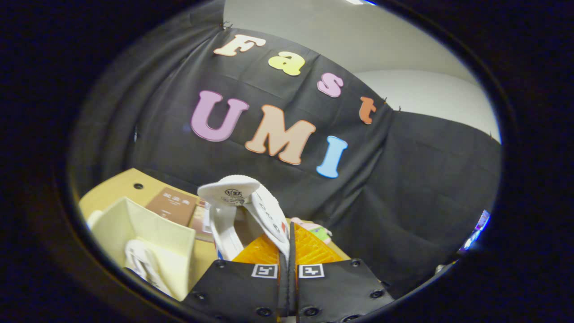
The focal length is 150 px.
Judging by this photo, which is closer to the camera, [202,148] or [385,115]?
[202,148]

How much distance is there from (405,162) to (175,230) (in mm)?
1357

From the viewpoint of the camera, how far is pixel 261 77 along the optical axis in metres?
0.763

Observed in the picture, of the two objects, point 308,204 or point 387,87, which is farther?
point 387,87

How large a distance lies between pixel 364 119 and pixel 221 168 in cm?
118.4

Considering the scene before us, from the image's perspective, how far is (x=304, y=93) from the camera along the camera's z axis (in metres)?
0.887

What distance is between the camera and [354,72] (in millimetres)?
1915

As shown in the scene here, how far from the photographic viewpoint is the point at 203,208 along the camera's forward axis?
1.560ft

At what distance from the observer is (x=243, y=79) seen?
72.4 centimetres

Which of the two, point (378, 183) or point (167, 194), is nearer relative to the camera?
point (167, 194)

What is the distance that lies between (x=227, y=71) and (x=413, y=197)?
62.14 inches

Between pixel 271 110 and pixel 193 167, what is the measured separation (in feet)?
1.949

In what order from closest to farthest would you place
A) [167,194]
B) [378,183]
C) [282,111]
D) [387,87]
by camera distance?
[167,194]
[282,111]
[378,183]
[387,87]

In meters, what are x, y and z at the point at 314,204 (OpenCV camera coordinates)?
(0.165, 0.301, 0.986)

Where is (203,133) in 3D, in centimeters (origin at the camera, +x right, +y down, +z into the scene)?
(-48.8, -21.3, 70.4)

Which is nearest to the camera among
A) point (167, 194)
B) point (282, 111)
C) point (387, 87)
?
point (167, 194)

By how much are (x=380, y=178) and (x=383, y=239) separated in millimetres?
557

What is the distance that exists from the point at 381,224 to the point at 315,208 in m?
0.522

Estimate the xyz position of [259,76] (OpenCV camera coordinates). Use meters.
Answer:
(-0.198, -0.667, 0.755)

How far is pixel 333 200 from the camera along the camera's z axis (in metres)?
1.060

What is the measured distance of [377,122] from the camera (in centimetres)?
112.3

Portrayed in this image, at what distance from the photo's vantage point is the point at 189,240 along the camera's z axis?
0.672 feet

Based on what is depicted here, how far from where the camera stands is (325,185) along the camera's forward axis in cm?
101.2
